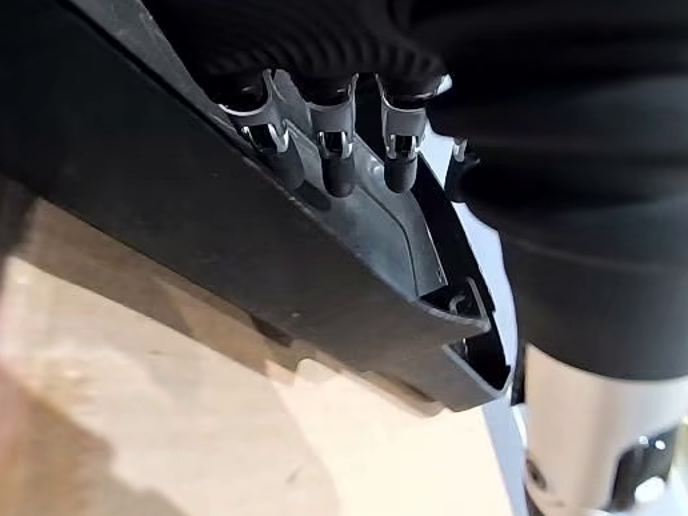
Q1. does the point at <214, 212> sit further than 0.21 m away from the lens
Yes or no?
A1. No

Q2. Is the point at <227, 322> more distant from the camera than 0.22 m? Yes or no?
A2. No

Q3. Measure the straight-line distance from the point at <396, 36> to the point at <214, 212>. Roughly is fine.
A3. 0.08 m

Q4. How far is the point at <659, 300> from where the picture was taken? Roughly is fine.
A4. 0.06 m

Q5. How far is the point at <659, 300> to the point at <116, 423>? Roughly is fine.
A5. 0.13 m

